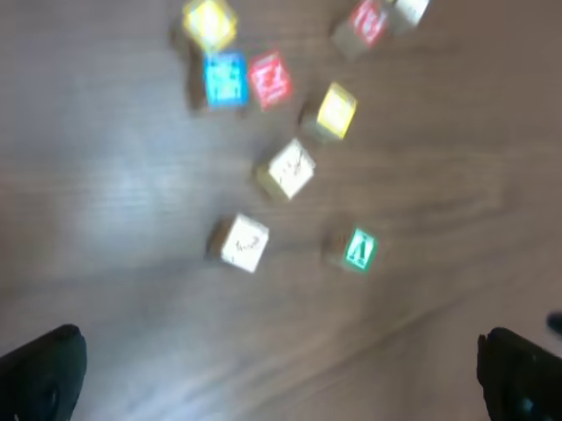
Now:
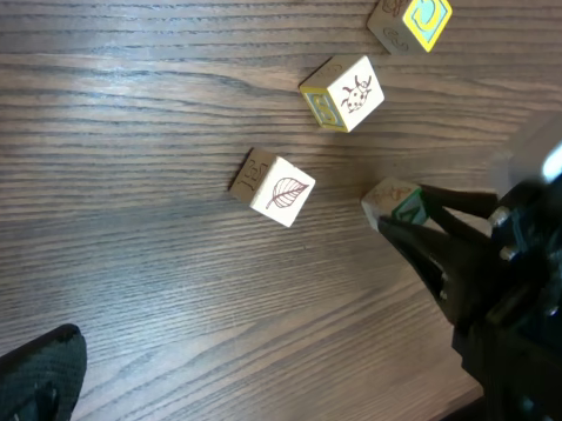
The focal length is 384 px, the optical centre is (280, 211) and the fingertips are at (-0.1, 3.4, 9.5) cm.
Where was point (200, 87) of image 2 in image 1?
[181, 178]
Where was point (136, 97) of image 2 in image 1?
[138, 189]
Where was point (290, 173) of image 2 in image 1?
[248, 231]
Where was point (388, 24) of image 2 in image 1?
[310, 123]
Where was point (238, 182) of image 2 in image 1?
[213, 244]
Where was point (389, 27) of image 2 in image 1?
[312, 125]
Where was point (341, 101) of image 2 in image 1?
[280, 179]
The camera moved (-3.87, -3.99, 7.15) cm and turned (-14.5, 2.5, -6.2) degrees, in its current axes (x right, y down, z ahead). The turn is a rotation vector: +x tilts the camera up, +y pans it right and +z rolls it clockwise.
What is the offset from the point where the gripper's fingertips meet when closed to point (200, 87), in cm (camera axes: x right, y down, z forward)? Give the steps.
Match in image 1: (181, 178)
Lens distortion: small
Without the rotation = (181, 178) rotated by (14.5, -2.5, 6.2) degrees = (166, 62)
Parallax in x = 166 - 200 = -34 px
Pixels from centre = 166 - 280 = -114 px
Depth = (focal length × move right - pixels from centre × move ahead) / parallax = (384 × (-3.87) - (-114) × 7.15) / (-34) = (-1486.08 - (-815.1)) / (-34) = -670.98 / (-34) = 19.7 cm
Right of the camera = (x - centre x) × depth / focal length = (200 - 280) × 19.7 / 384 = -4.1 cm
Down from the camera = (y - centre y) × depth / focal length = (87 - 211) × 19.7 / 384 = -6.4 cm
Offset = (right, down, depth) - fingertips = (-4.1, -6.4, 19.7) - (-0.1, 3.4, 9.5) = (-4.0, -9.8, 10.2) cm
Between the fingers? no
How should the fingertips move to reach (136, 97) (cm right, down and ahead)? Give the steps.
Match in image 1: (138, 189)
Lens distortion: small
Without the rotation = (138, 189) rotated by (14.5, -2.5, 6.2) degrees = (119, 69)
Parallax in y = 69 - 97 = -28 px
Pixels from centre = 69 - 211 = -142 px
Depth = (focal length × move down - pixels from centre × move ahead) / parallax = (384 × (-3.99) - (-142) × 7.15) / (-28) = (-1532.16 - (-1015.3)) / (-28) = -516.86 / (-28) = 18.5 cm
Right of the camera = (x - centre x) × depth / focal length = (136 - 280) × 18.5 / 384 = -6.9 cm
Down from the camera = (y - centre y) × depth / focal length = (97 - 211) × 18.5 / 384 = -5.5 cm
Offset = (right, down, depth) - fingertips = (-6.9, -5.5, 18.5) - (-0.1, 3.4, 9.5) = (-6.8, -8.9, 9.0) cm
Between the fingers? no
